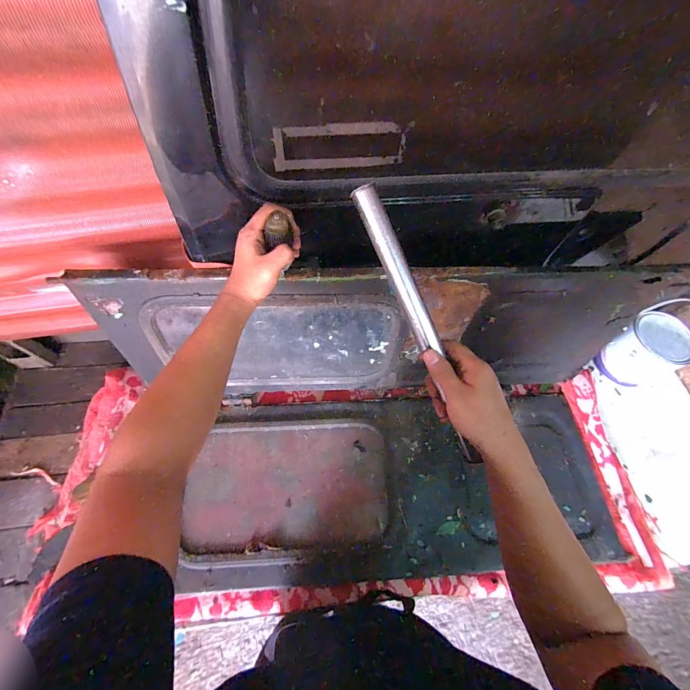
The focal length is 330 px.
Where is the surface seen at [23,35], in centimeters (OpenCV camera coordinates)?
(-29.6, -28.5, 29.3)

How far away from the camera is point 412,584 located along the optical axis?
0.655m

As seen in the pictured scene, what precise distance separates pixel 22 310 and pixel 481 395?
807 millimetres

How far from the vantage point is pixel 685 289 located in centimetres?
80.6

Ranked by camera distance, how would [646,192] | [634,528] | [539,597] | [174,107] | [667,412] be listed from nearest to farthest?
[174,107]
[539,597]
[646,192]
[634,528]
[667,412]

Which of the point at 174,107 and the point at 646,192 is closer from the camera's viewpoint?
the point at 174,107

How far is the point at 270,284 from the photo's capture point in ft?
1.280

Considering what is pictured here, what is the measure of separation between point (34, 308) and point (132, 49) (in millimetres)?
582

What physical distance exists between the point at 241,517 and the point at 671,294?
1138mm

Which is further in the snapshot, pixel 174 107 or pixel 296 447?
pixel 296 447

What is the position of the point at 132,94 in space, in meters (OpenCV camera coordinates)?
(-0.191, -0.224, 0.288)

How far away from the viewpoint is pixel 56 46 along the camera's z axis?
30.6cm

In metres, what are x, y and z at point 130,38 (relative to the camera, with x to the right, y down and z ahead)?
(-0.170, -0.244, 0.254)

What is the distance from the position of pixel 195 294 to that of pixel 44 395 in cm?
59.6

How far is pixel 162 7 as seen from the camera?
244 mm

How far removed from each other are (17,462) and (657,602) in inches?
79.28

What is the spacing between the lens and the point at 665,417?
855 millimetres

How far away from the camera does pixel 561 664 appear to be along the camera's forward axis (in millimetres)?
334

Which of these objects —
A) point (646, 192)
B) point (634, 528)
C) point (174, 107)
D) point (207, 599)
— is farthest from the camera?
point (634, 528)

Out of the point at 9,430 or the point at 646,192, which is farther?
the point at 9,430

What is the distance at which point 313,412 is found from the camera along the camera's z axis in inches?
30.38

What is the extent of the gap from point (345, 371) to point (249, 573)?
1.393 ft

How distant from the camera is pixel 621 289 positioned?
60.0cm
